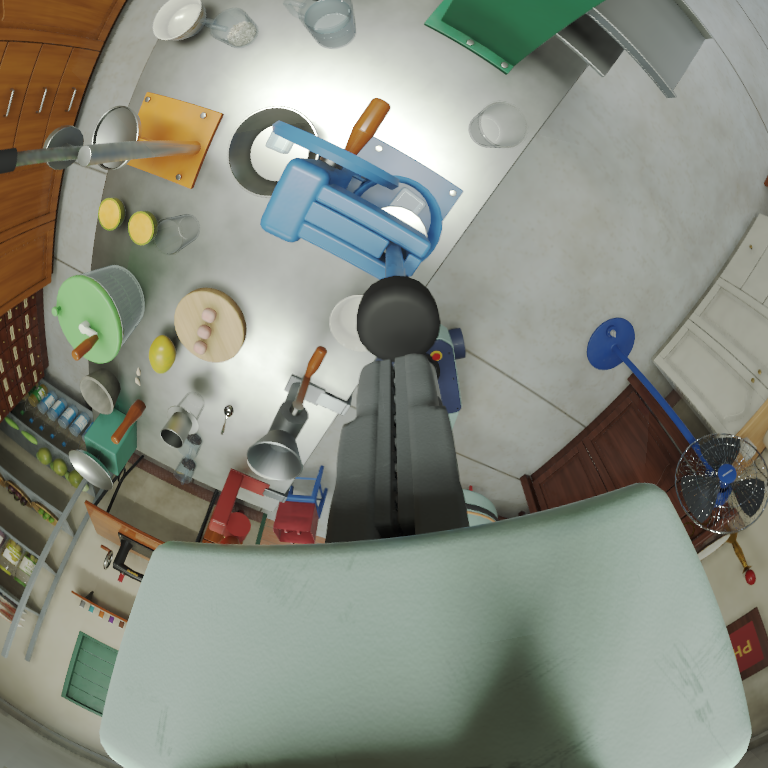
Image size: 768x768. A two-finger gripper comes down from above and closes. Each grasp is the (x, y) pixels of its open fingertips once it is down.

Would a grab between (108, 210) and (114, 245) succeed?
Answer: No

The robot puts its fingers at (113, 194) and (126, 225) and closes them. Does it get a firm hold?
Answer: Yes

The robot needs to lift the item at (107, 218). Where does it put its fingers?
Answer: [[114, 192], [120, 230]]

